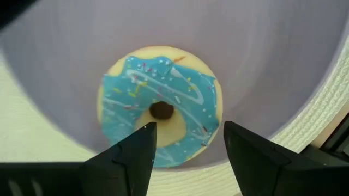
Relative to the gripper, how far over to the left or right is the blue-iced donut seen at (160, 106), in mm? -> Should be 20 mm left.
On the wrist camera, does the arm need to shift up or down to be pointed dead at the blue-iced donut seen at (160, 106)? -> It has to go up to point at the blue-iced donut seen at (160, 106).
